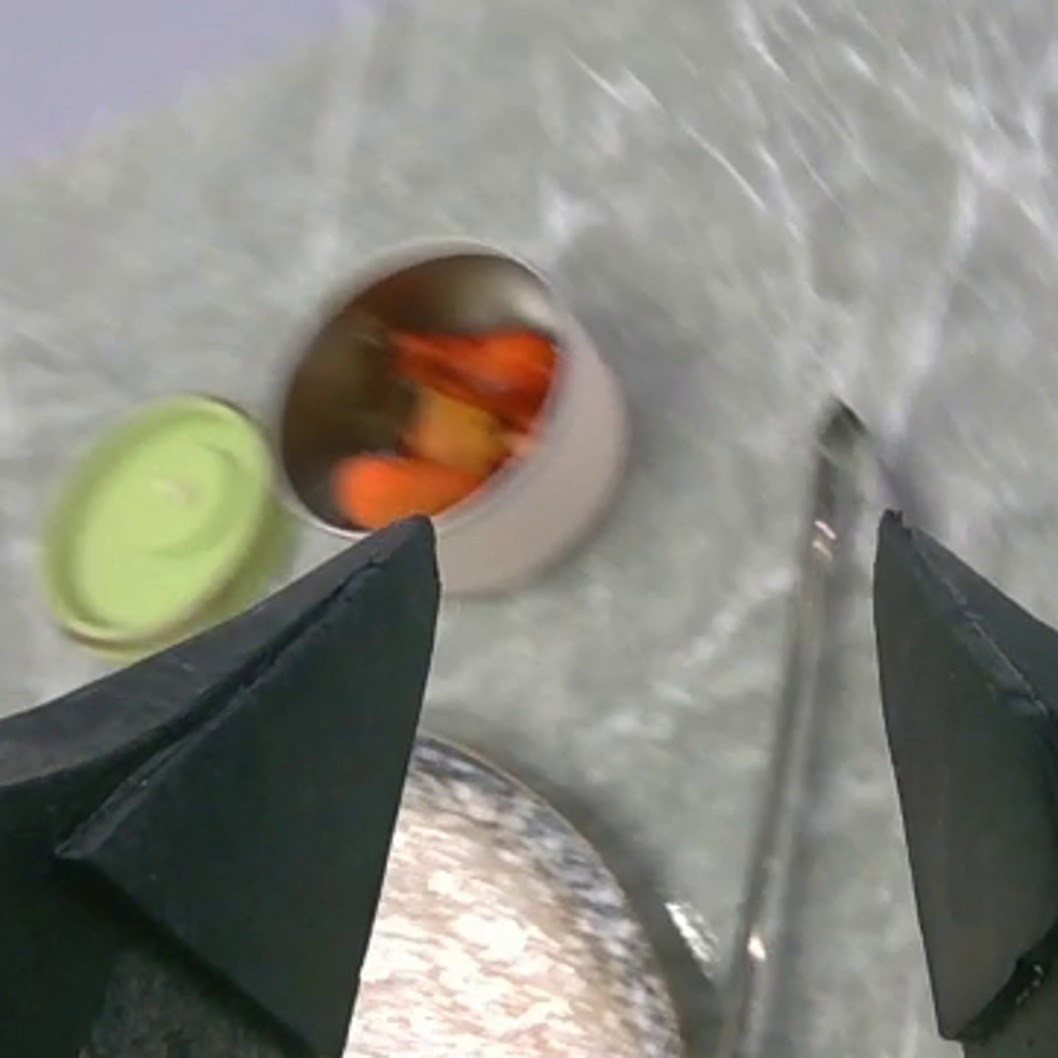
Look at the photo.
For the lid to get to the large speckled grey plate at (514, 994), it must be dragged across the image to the right.
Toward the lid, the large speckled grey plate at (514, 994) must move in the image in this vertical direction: up.
